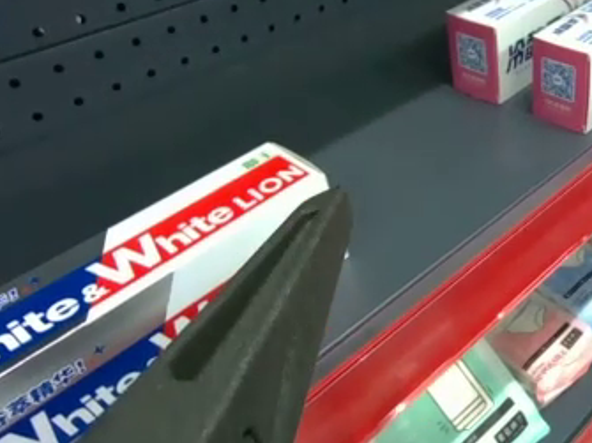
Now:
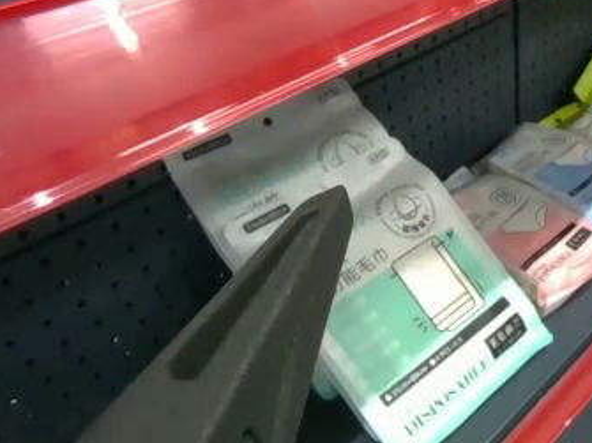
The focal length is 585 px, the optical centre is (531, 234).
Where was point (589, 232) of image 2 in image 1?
[580, 331]
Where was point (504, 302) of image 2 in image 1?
[509, 402]
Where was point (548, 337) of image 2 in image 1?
[546, 429]
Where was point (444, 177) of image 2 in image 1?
hidden
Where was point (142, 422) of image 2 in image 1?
on the gripper
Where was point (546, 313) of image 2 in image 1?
[544, 406]
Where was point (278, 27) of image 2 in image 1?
[387, 380]
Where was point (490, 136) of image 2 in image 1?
hidden
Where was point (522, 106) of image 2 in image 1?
hidden
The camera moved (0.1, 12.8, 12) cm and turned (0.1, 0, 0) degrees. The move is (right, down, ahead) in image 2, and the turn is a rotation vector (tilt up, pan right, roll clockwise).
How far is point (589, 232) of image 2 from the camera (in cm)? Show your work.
In image 1: (580, 331)
Lens distortion: small
With the camera's turn undone = (580, 331) rotated by (-0.1, 0, 0) degrees = (580, 332)
Parallax in y = 332 − 232 = 100 px
Pixels from centre = 332 − 234 = 98 px
Depth = (focal length × move down − pixels from centre × move ahead) ÷ parallax = (585 × 12.8 − 98 × 12) ÷ 100 = (7488 − 1176) ÷ 100 = 6312 ÷ 100 = 63.1 cm
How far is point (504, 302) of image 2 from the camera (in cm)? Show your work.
In image 1: (509, 402)
Lens distortion: small
With the camera's turn undone = (509, 402) rotated by (-0.1, 0, 0) degrees = (509, 403)
Parallax in y = 403 − 302 = 101 px
Pixels from centre = 403 − 234 = 169 px
Depth = (focal length × move down − pixels from centre × move ahead) ÷ parallax = (585 × 12.8 − 169 × 12) ÷ 101 = (7488 − 2028) ÷ 101 = 5460 ÷ 101 = 54.1 cm
